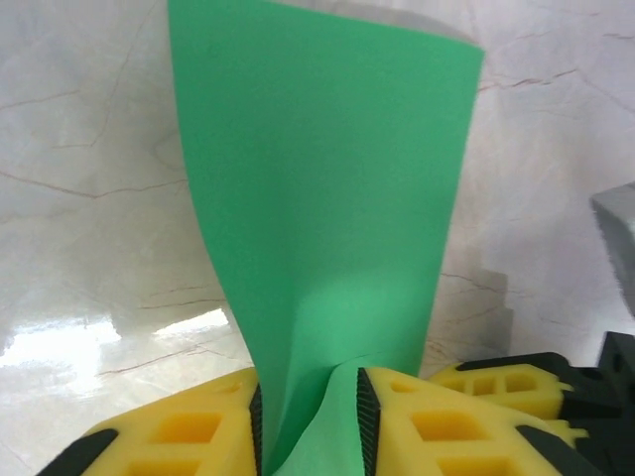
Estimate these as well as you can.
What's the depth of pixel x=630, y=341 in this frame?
About 5.3 inches
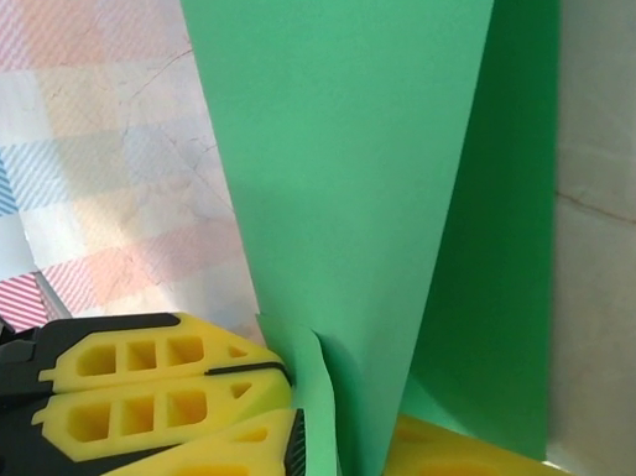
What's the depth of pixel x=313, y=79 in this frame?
About 3.9 inches
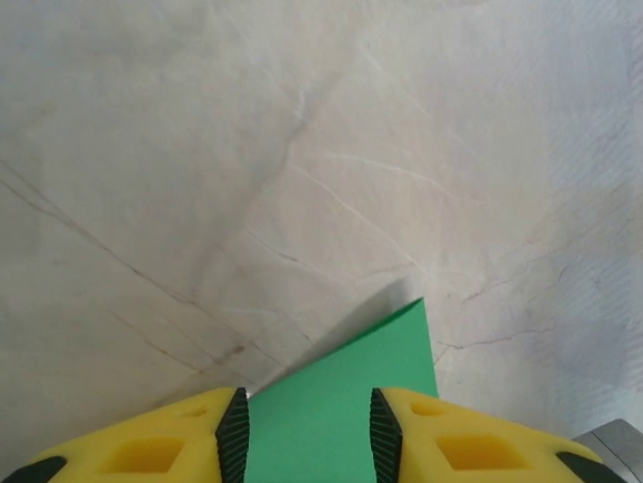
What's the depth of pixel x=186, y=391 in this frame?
About 3.4 inches
